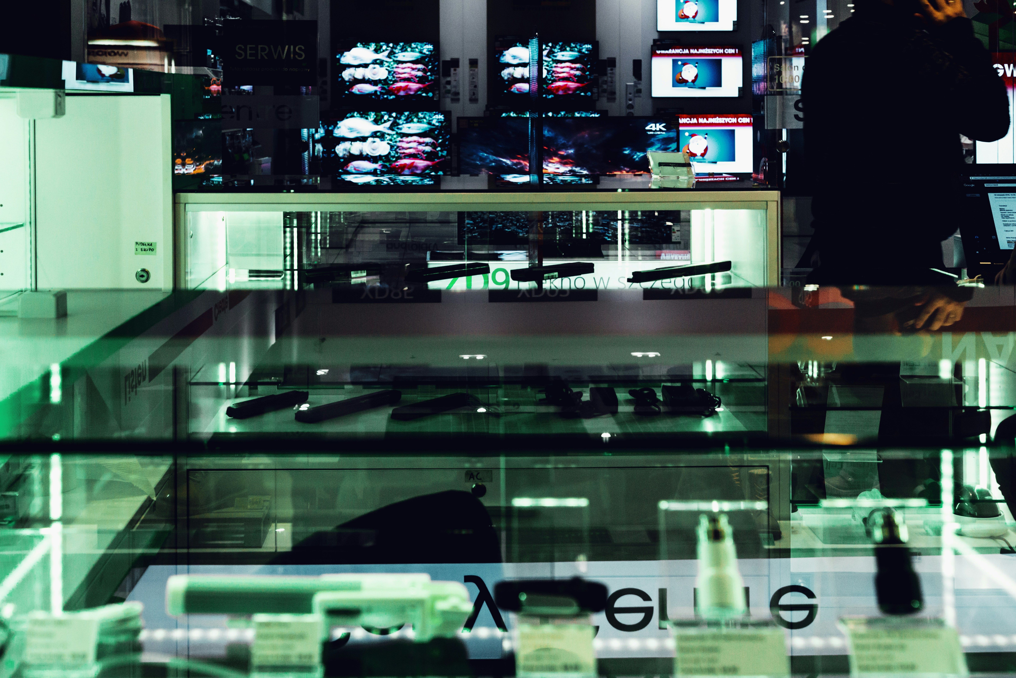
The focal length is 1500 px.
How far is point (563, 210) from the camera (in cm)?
269.4
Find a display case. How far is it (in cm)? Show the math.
Location: (477, 239)
Edge pixels: (180, 235), (777, 235)
Size in pixels = 777 - 180 = 597 px
True size: about 109.1 cm
Depth = focal length * true size / size in pixels = 1500 * 109.1 / 597 = 274.1 cm
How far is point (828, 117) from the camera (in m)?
2.160
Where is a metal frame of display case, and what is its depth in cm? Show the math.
Location: (471, 202)
Edge pixels: (179, 206), (776, 210)
Size in pixels = sqrt((776 - 179)^2 + (210 - 206)^2) = 597 px
True size: about 106.1 cm
Depth = focal length * true size / size in pixels = 1500 * 106.1 / 597 = 266.6 cm
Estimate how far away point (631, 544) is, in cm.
146.9
